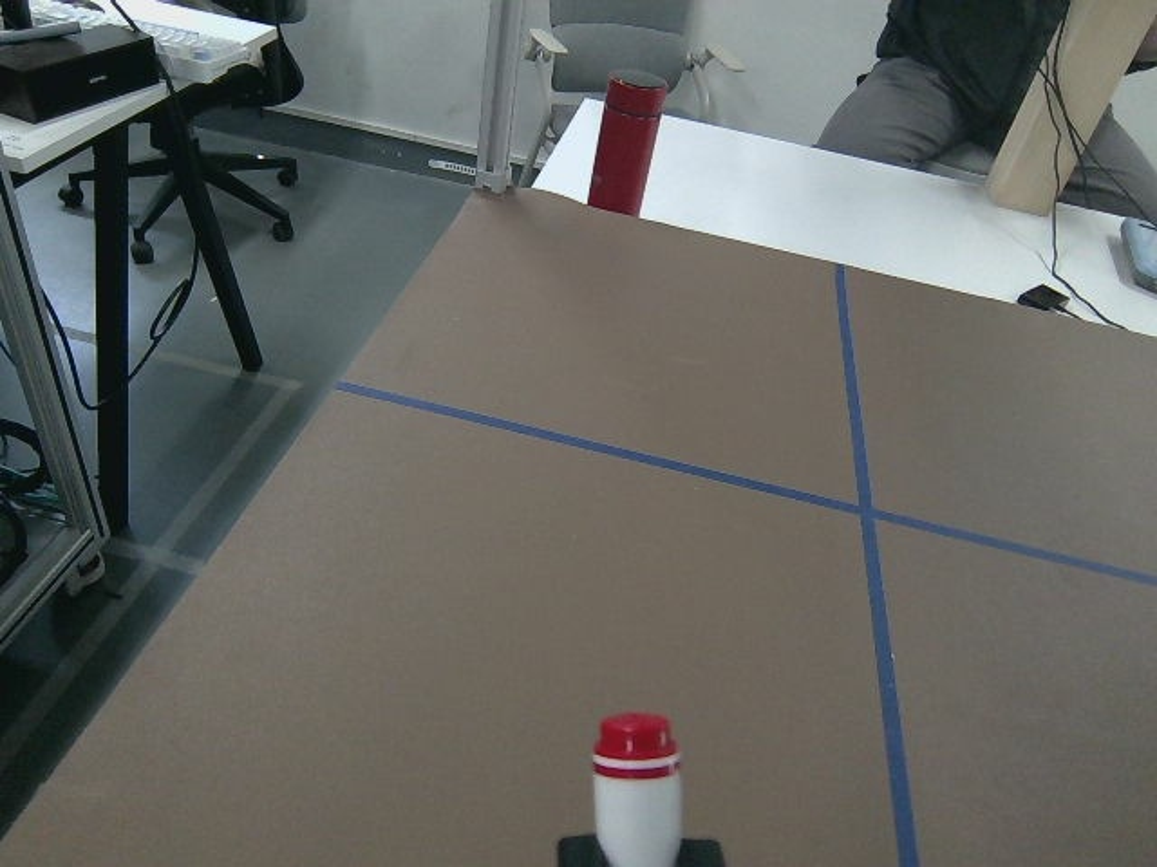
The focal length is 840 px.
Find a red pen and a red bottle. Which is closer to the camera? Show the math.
Red pen: pixel (637, 786), depth ≈ 15.1 cm
Red bottle: pixel (633, 139), depth ≈ 91.5 cm
Compare the depths: 15.1 < 91.5
Answer: red pen
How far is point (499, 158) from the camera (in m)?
0.883
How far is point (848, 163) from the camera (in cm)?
143.2
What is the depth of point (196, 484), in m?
1.642
